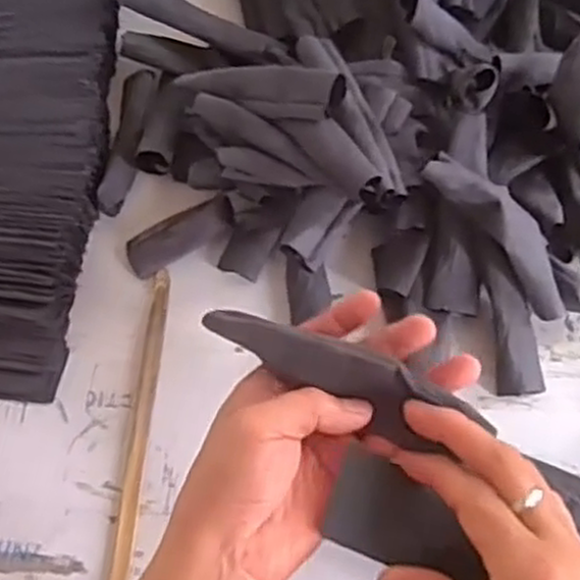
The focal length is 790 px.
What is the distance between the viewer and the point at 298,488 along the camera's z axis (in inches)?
14.69

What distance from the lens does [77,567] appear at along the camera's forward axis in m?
0.539

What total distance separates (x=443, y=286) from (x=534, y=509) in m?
0.269

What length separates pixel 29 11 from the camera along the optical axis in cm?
71.4

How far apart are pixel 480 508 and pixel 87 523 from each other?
308mm

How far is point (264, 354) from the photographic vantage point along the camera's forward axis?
1.314 feet

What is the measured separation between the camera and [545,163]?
2.059 feet

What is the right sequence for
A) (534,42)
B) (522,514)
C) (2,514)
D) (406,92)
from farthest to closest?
(534,42) → (406,92) → (2,514) → (522,514)

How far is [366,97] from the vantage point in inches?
23.25

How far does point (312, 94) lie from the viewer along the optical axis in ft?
1.871

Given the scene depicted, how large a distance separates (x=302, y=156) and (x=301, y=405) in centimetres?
25.5

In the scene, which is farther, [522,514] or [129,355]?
[129,355]

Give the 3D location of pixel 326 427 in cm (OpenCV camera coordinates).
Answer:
(1.7, 6.4, 37.4)

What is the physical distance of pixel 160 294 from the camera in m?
0.626

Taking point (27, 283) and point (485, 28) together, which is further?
point (485, 28)

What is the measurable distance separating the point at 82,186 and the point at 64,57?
13.0 centimetres

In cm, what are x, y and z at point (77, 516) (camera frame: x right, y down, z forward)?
(-14.4, 15.3, 55.1)

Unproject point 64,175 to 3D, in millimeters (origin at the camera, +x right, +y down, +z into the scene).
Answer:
(-178, -90, 628)

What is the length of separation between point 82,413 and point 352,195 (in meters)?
0.253

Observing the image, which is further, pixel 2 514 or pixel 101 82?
pixel 101 82

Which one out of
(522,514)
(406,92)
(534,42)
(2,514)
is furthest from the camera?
(534,42)

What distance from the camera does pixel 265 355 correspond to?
0.400 meters

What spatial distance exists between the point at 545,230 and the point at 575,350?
9.2cm
